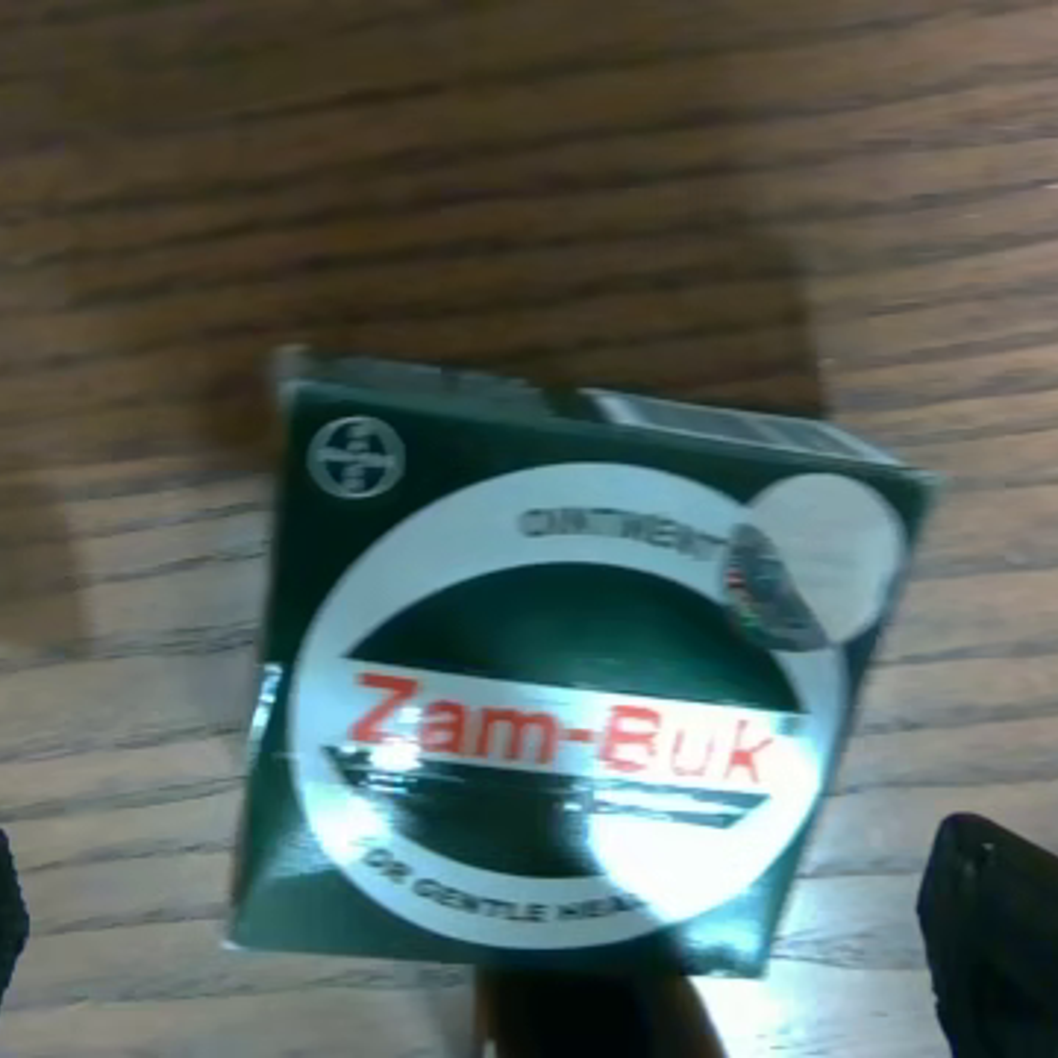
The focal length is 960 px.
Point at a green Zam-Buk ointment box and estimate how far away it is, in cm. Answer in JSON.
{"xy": [589, 571], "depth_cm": 8.8}
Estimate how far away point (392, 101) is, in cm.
9.8
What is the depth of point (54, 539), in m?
0.113
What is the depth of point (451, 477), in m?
0.085
